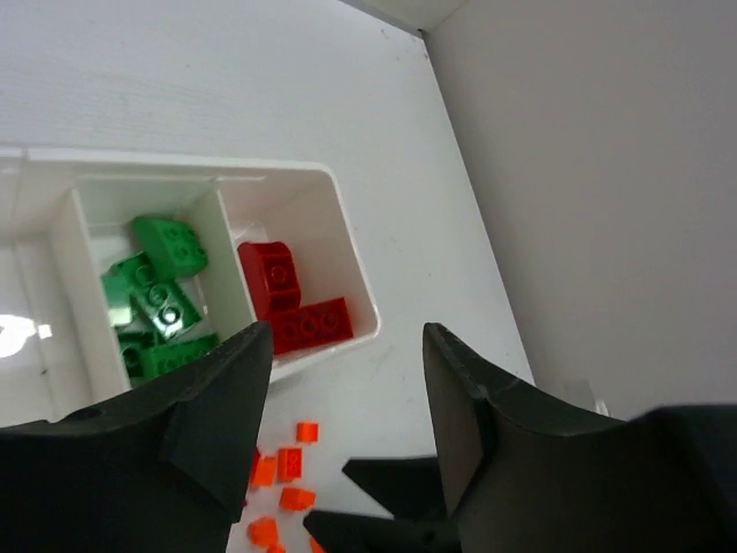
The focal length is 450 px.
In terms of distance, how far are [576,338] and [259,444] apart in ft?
1.66

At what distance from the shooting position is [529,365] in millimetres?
697

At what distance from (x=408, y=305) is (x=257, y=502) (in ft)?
0.86

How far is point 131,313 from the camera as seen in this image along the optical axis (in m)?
0.30

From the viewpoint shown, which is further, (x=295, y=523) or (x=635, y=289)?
(x=635, y=289)

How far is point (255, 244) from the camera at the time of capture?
0.35m

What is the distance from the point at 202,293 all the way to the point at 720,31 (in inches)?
24.86

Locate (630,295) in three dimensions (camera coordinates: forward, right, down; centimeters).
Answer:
(61.0, 35.4, 1.7)

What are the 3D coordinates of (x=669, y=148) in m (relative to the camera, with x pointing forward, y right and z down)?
(0.560, 0.375, -0.170)

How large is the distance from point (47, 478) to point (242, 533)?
0.32 m

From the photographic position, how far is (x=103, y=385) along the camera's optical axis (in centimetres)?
26.2

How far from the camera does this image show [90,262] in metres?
0.24

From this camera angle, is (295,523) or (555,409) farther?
(295,523)

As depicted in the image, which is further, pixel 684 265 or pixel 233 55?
pixel 684 265

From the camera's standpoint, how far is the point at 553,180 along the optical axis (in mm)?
661

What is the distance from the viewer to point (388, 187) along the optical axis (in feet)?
1.83

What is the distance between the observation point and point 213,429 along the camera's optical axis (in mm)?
92

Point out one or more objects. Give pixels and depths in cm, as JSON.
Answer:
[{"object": "green bricks", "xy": [156, 294], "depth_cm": 31.1}]
